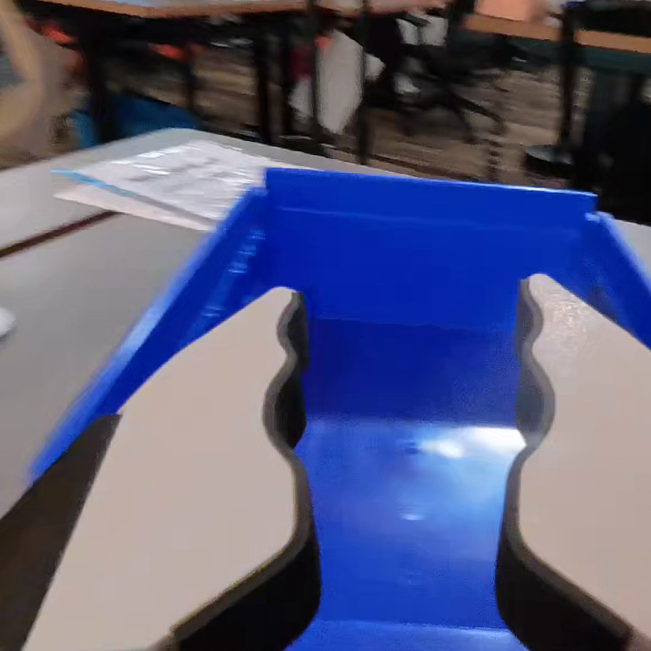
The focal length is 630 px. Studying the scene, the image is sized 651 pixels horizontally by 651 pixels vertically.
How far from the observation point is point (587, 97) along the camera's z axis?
1627mm

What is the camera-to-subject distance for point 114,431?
9.4cm

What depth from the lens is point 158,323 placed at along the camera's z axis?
0.838 feet

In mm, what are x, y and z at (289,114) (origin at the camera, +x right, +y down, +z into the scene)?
(-159, -1153, 3546)

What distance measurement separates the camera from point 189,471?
8.6 centimetres

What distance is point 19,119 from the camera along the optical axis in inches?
15.67

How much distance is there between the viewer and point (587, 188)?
5.797 feet

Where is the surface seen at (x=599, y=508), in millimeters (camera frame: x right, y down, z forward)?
(34, 23, 73)

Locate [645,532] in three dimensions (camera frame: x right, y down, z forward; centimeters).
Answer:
(3.8, 2.5, 6.9)

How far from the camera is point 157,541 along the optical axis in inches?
3.02

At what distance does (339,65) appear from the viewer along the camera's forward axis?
3258mm

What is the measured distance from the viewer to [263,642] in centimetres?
7.3
